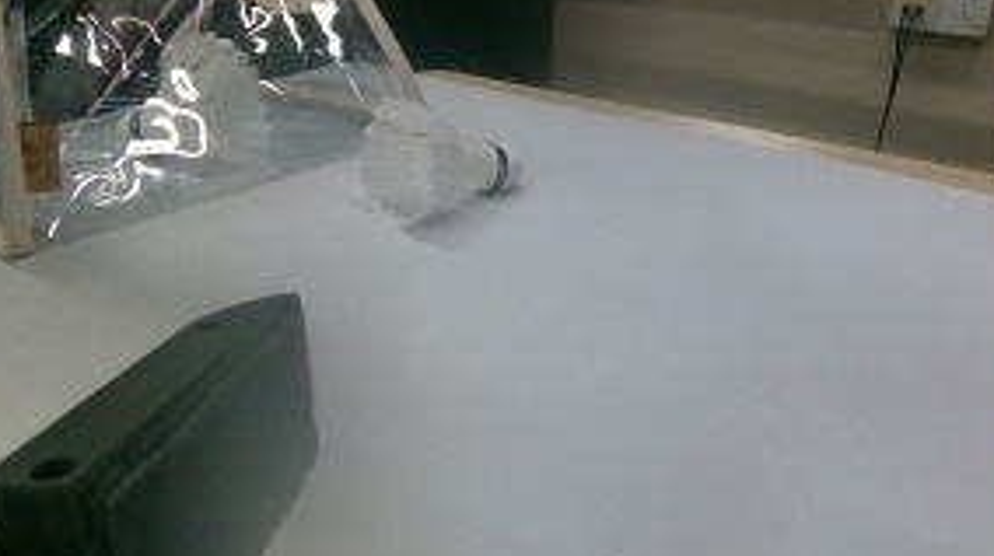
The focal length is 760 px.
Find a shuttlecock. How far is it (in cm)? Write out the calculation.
Position in the image: (432, 166)
Opposite edges: (365, 140), (474, 195)
Apparent size = sqrt((474 - 365)^2 + (195 - 140)^2) = 122 px
True size: about 5.8 cm
Depth = focal length * true size / apparent size = 760 * 5.8 / 122 = 36.1 cm
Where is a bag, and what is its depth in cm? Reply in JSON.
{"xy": [78, 61], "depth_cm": 34.8}
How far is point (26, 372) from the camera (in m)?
0.253
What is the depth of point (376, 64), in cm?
48.6
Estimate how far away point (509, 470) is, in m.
0.215
